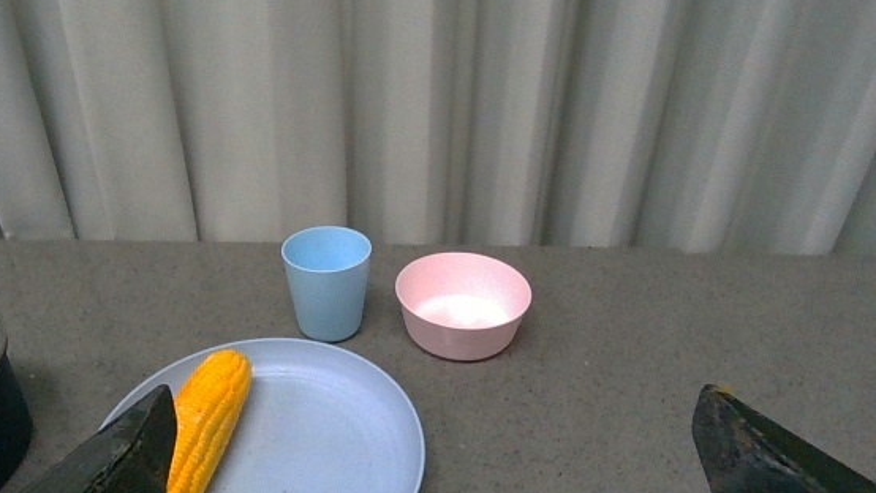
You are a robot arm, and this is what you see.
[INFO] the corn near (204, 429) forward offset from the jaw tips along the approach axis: 23 cm
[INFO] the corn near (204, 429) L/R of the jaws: left
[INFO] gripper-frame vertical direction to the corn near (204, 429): down
